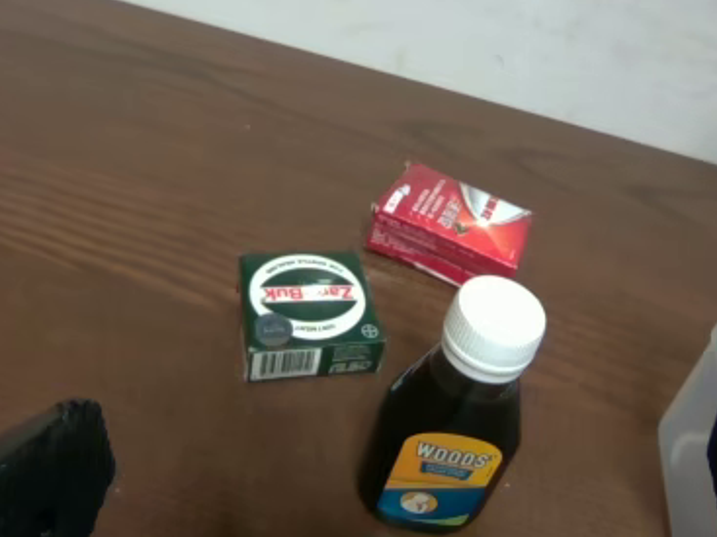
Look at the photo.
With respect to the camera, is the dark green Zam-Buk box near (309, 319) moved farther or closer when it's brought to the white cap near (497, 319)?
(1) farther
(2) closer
2
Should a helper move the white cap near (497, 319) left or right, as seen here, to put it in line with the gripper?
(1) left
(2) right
1
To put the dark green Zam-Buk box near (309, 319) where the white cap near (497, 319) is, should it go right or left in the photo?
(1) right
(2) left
1
